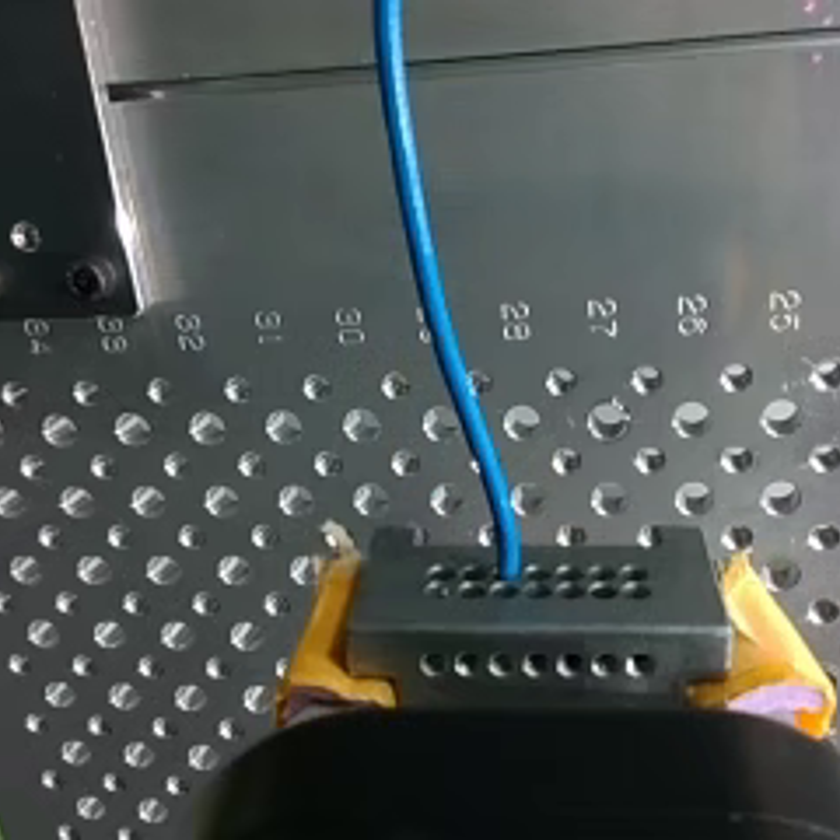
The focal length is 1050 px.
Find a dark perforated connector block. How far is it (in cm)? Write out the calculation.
Position in the image: (603, 631)
Endpoints: (351, 617), (726, 617)
Span in the image = 726 − 351 = 375 px
Physical span ≈ 4.0 cm
Distance from the camera = focal length × physical span / span in the image = 1050 × 4.0 / 375 = 11.2 cm
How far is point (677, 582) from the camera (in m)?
0.117
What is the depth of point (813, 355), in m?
0.234
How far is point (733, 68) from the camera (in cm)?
21.5
